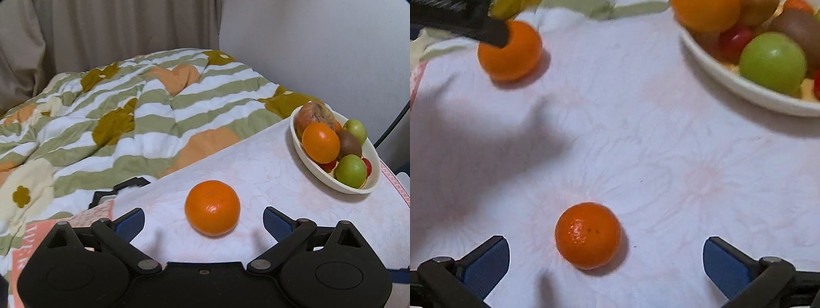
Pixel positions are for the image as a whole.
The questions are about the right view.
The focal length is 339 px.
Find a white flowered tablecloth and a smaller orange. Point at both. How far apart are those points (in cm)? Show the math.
White flowered tablecloth: pixel (689, 176), depth ≈ 21.8 cm
Smaller orange: pixel (588, 229), depth ≈ 17.5 cm
Offset in the image plane ≈ 7.0 cm
Depth offset = 21.8 - 17.5 = 4.3 cm
Distance = sqrt(offset in the image plane^2 + depth offset^2) = sqrt(7.0^2 + 4.3^2) = 8.2 cm
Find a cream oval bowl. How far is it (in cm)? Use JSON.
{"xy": [780, 104], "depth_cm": 20.8}
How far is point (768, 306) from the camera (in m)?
0.067
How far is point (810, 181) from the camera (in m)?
0.205
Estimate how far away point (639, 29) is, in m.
0.306
